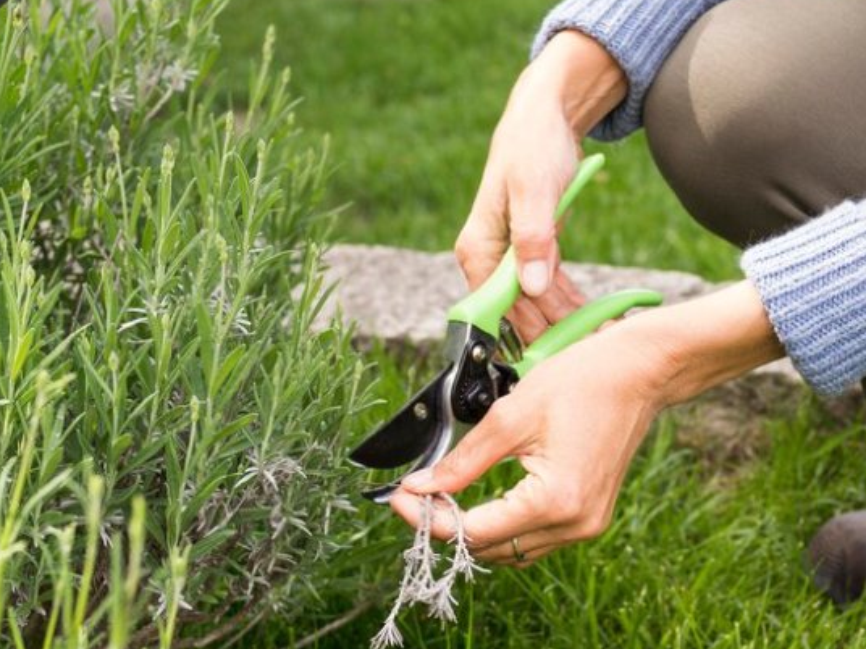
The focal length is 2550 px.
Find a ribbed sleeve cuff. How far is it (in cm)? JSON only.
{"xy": [834, 299], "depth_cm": 124.8}
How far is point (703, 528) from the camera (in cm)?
160.3
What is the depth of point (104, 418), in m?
1.12
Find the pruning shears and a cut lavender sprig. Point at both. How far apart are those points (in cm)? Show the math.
Pruning shears: at (482, 362), depth ≈ 126.1 cm
Cut lavender sprig: at (424, 573), depth ≈ 120.2 cm
Offset across the image ≈ 10.2 cm
Depth offset = 126.1 − 120.2 = 5.9 cm
Distance = √(offset across the image² + depth offset²) = √(10.2² + 5.9²) = 11.8 cm
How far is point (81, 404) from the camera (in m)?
1.14
